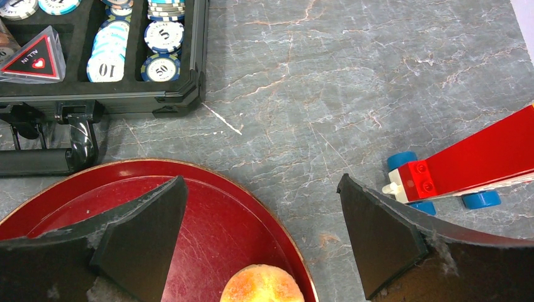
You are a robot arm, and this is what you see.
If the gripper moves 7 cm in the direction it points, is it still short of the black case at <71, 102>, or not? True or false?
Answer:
True.
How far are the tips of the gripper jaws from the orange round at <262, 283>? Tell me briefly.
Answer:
About 9.9 cm straight-line.
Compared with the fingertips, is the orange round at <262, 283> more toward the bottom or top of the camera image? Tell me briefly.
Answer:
The orange round at <262, 283> is nearer the bottom of the camera image than the fingertips.
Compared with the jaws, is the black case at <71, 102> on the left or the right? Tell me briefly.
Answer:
The black case at <71, 102>? left.
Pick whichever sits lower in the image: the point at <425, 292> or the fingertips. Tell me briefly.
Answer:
In the image, the point at <425, 292> appears lower than the fingertips.
